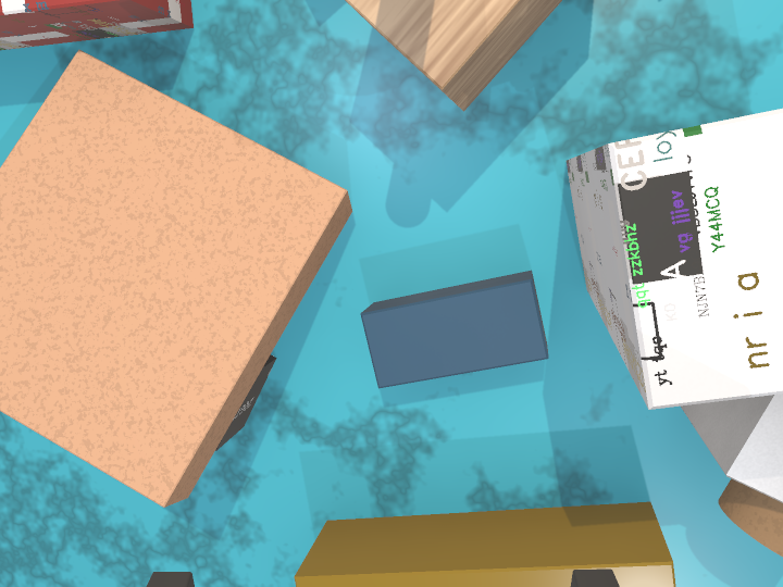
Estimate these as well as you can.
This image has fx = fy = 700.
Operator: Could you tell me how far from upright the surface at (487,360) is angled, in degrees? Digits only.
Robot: 90
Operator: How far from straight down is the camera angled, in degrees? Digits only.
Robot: 15
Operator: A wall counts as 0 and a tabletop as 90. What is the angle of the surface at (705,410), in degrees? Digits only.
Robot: 0
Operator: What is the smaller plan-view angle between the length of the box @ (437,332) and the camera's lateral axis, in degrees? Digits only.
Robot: 13
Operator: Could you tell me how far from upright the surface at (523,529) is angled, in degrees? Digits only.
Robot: 0
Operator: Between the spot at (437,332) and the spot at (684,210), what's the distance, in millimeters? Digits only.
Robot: 141
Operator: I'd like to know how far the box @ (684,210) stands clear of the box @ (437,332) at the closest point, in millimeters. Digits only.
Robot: 19
